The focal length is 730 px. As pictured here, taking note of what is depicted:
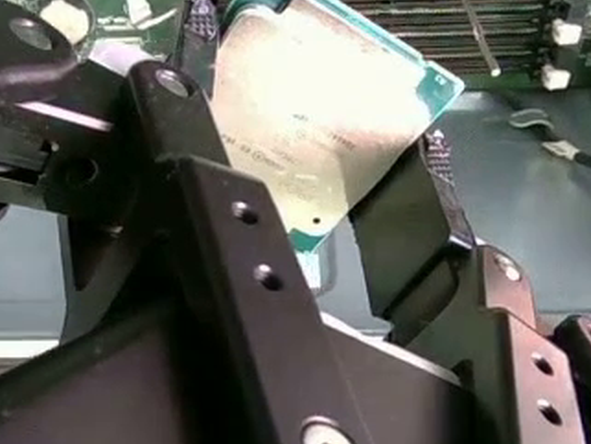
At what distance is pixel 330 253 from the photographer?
253 millimetres

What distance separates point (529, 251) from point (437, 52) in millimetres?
100

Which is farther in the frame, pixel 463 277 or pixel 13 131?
pixel 463 277

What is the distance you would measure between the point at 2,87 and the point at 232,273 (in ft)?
0.14

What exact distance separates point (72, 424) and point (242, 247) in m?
0.03

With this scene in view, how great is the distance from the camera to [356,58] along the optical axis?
14.2 centimetres

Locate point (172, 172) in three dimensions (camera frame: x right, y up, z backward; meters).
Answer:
(-0.016, 0.006, -0.095)

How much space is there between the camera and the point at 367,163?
156 millimetres

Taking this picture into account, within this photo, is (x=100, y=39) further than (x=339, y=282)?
Yes

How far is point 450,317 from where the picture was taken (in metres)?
0.12

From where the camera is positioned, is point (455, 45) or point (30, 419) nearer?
point (30, 419)

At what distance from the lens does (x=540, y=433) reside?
8.8 cm

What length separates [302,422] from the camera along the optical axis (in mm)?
68

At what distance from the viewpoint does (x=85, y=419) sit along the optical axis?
6.4 cm

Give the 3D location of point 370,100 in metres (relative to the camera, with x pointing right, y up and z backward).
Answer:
(0.015, 0.024, -0.147)

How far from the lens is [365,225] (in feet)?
0.53

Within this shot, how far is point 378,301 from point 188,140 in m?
0.06

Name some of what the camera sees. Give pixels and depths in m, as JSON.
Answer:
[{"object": "cpu", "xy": [323, 105], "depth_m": 0.147}]
